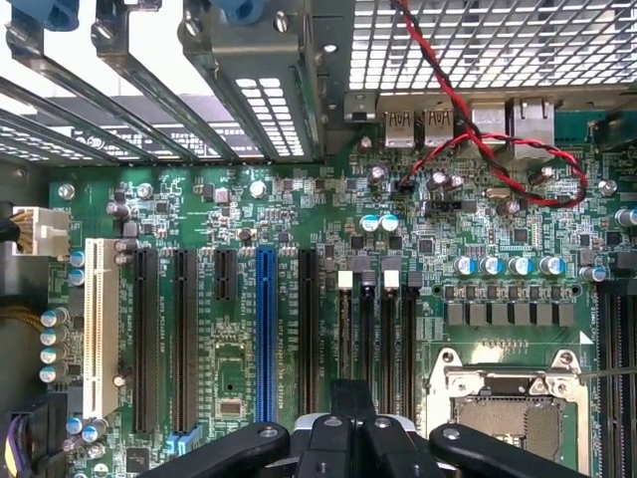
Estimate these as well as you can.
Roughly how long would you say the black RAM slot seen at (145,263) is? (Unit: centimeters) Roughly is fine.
Maybe 9 centimeters.
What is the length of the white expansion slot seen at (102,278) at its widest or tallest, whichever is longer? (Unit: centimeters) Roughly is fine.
Around 8 centimeters long.
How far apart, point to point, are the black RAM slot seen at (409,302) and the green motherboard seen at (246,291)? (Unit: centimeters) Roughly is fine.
That's roughly 8 centimeters.
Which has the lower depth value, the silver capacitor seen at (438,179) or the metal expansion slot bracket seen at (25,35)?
The metal expansion slot bracket, by the look of it.
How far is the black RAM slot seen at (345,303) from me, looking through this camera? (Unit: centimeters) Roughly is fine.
I'd estimate 17 centimeters.
